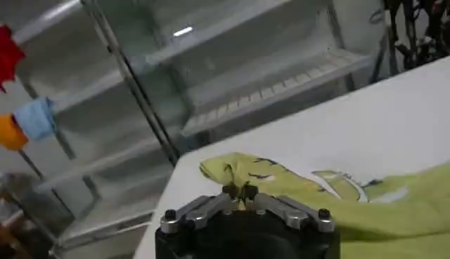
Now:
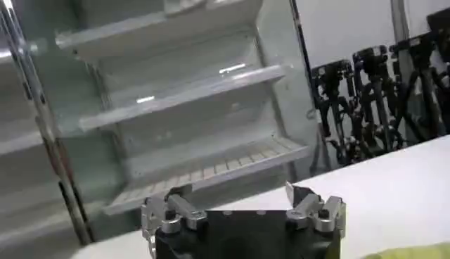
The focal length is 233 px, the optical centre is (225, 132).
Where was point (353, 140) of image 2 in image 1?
[428, 41]
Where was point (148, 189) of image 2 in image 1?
[212, 113]
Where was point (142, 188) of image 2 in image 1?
[206, 113]
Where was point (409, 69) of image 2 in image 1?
out of view
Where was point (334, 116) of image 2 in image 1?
[405, 15]
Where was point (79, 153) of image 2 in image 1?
[151, 87]
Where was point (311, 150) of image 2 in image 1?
[373, 58]
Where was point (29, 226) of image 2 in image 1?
[127, 149]
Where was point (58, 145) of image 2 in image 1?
[136, 80]
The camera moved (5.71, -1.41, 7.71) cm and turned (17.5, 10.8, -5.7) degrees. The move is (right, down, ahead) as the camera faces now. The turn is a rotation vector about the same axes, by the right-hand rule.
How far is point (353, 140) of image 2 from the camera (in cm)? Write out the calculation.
Same point in image 1: (428, 41)
Lens distortion: small
Corrected for the turn = (428, 41) rotated by (-17.5, -10.8, 5.7) degrees = (356, 137)
Parallax in x = 356 - 353 = 3 px, too small to triangulate
Depth by eye ≈ 108.5 cm
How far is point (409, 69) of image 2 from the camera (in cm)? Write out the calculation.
Same point in image 1: out of view, so can't triangulate
Depth by eye ≈ 129.3 cm
